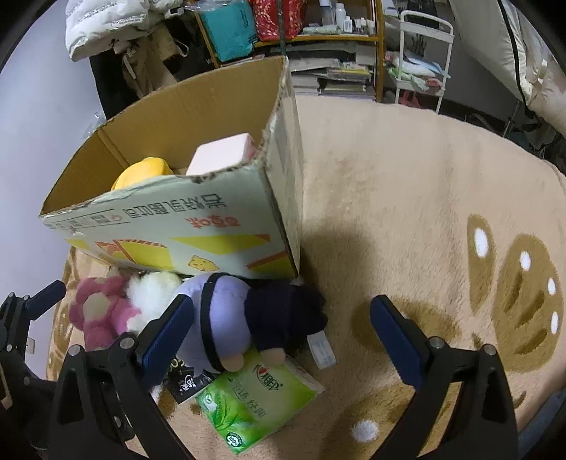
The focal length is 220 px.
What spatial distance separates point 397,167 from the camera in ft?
0.655

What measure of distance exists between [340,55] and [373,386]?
1.033 meters

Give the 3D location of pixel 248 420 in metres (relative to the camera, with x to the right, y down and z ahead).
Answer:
(-0.020, 0.110, 0.094)

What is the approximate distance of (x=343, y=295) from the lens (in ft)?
0.502

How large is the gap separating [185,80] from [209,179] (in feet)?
0.530

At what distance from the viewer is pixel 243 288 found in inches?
5.25

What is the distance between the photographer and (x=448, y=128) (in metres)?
0.225

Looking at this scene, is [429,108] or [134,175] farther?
[429,108]

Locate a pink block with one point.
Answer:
(223, 156)

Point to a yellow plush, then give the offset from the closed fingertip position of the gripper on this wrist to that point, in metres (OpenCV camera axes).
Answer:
(142, 173), offset (-0.149, -0.101, 0.060)

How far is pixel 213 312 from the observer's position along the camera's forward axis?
0.372ft

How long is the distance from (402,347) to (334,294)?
0.085 m

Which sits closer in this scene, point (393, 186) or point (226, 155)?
point (226, 155)

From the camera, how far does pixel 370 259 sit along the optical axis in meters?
0.162

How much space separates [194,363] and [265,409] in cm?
5.2

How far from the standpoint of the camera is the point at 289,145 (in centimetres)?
11.5

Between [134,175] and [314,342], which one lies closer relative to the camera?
[314,342]

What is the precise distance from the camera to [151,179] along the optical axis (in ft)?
0.235

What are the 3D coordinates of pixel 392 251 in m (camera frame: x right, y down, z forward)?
(0.089, 0.013, 0.161)
